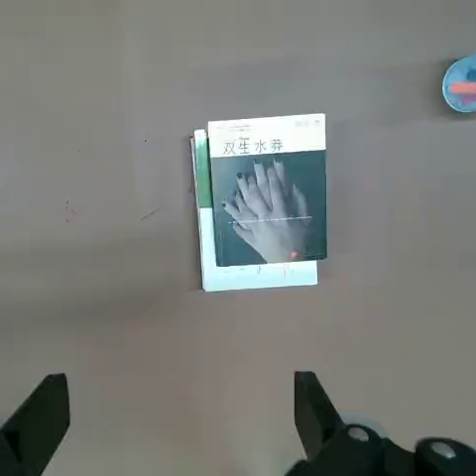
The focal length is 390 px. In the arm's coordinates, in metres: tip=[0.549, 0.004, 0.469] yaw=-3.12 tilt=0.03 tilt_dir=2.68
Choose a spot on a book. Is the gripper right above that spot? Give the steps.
Book: pixel (267, 159)
Where the gripper would land: (193, 236)
Error right in the image ≈ 0.107 m
Error up in the image ≈ 0.117 m
Image right, in the arm's axes = (cos(yaw), sin(yaw)) = (cos(-3.12), sin(-3.12)) = (-1.000, -0.022)
Image up, in the arm's axes = (-sin(yaw), cos(yaw)) = (0.022, -1.000)
Move = error right * image right + error up * image up = 0.107 * (-1.000, -0.022) + 0.117 * (0.022, -1.000) = (-0.104, -0.119) m
Target = tip + move = (0.549, 0.004) + (-0.104, -0.119) = (0.445, -0.115) m
Length of the move = sqrt((-0.104)^2 + (-0.119)^2) = 0.158 m
Lined up (within 0.02 m)? 0.158 >= 0.02, so no
